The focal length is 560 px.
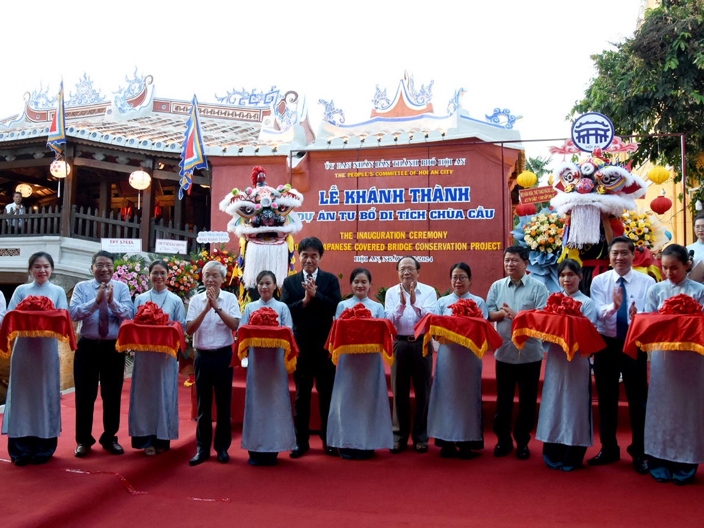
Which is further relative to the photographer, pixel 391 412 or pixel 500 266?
pixel 500 266

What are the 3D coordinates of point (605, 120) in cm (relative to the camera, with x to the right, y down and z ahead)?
(284, -160, 624)

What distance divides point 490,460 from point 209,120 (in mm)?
12058

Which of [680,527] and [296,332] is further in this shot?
[296,332]

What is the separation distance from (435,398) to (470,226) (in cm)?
446

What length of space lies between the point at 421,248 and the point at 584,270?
289 cm

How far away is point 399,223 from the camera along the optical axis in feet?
27.7

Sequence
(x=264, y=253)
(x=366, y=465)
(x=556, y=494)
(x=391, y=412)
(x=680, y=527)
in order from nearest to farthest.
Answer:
(x=680, y=527) < (x=556, y=494) < (x=366, y=465) < (x=391, y=412) < (x=264, y=253)

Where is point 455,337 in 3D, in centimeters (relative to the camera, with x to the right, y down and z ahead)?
(73, 52, 395)

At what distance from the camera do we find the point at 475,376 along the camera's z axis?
4137mm

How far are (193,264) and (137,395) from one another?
4.28 metres

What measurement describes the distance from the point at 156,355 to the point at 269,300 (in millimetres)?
960

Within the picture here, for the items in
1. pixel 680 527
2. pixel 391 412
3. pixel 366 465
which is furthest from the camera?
pixel 391 412

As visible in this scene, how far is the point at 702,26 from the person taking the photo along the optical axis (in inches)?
333

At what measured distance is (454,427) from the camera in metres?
4.06

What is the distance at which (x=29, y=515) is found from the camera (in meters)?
3.04

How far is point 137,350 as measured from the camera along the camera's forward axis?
4101mm

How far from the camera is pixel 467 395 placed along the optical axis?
4109mm

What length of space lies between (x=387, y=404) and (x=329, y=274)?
1100mm

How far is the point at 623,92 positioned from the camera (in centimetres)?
906

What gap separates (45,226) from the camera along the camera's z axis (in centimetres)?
1108

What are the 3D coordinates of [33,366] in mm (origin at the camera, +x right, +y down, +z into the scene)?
(-2333, 751, 4094)

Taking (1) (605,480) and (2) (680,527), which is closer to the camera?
(2) (680,527)
